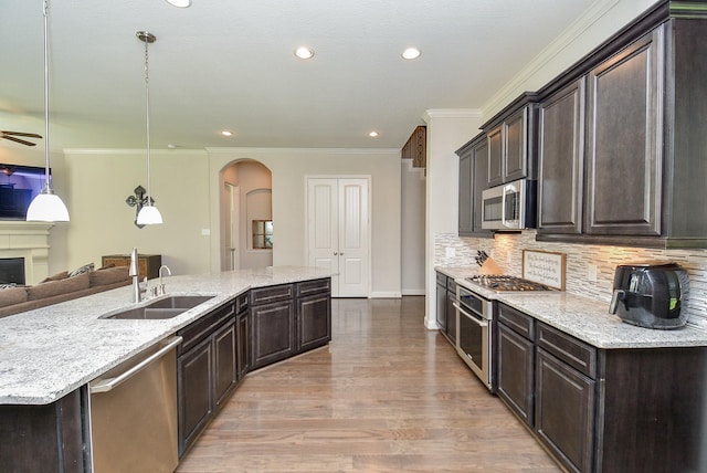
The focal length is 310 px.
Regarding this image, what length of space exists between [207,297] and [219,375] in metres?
0.59

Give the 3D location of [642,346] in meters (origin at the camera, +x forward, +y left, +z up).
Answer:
(1.41, -1.32, -0.50)

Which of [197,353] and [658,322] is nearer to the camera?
[658,322]

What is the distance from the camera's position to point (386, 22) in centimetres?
226

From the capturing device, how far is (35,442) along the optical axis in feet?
3.54

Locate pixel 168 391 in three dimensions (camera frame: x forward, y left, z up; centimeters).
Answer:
(165, 99, -83)

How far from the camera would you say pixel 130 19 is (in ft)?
7.33

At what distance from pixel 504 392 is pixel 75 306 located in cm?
311

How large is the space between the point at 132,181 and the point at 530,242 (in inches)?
271

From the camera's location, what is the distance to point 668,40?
1389 millimetres

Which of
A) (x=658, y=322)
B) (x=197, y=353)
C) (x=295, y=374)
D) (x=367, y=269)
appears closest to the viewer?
(x=658, y=322)

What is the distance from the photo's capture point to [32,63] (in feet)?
9.31

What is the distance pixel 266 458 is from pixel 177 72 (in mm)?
3350

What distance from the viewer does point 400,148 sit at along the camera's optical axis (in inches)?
231

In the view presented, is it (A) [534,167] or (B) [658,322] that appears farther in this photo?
(A) [534,167]

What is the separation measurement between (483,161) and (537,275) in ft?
4.10

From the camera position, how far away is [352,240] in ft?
19.7

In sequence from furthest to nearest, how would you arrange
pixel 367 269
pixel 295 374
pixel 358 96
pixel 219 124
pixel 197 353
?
pixel 367 269 → pixel 219 124 → pixel 358 96 → pixel 295 374 → pixel 197 353

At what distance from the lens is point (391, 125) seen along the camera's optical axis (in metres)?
4.57

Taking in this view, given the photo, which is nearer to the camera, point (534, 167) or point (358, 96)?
point (534, 167)

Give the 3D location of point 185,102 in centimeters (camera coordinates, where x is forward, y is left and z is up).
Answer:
(371, 202, 161)

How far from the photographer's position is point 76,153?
5.95 meters

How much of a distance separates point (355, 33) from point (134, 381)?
8.67ft
